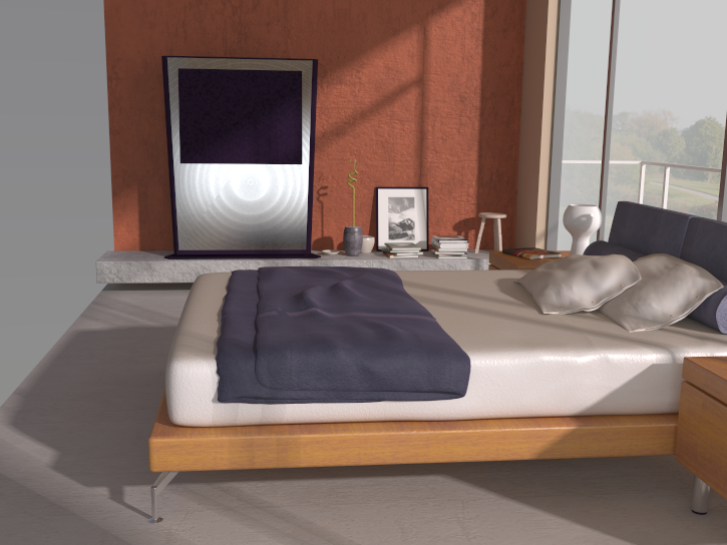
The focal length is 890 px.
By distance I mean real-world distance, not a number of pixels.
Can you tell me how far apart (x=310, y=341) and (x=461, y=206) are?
4868mm

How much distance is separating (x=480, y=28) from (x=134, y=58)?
9.48 feet

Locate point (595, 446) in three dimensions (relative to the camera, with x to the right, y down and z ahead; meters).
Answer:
(0.84, 0.63, 3.21)

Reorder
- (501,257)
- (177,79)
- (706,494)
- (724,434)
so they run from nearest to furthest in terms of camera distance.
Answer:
(724,434), (706,494), (501,257), (177,79)

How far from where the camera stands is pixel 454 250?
24.1ft

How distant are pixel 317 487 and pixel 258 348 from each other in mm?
645

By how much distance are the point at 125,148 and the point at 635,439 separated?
5381mm

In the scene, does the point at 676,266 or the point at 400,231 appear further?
the point at 400,231

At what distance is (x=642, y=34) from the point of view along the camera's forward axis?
2308cm

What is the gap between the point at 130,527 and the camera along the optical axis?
9.86 feet

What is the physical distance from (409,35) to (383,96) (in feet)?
1.79

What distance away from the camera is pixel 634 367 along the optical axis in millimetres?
3245

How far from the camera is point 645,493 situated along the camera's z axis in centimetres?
336

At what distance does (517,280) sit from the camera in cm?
449

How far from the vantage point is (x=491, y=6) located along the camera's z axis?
7.59 metres

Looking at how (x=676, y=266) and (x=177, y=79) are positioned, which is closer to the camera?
(x=676, y=266)

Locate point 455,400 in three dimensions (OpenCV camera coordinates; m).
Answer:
(0.33, 0.46, 3.18)

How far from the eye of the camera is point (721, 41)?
72.5ft

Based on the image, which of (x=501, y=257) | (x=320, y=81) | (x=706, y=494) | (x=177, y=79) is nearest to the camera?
(x=706, y=494)

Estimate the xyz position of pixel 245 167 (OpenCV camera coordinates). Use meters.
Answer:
(-0.94, -0.83, 7.12)

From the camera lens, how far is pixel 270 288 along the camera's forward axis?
4.20m

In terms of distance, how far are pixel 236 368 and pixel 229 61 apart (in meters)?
4.49

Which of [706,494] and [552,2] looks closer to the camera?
[706,494]
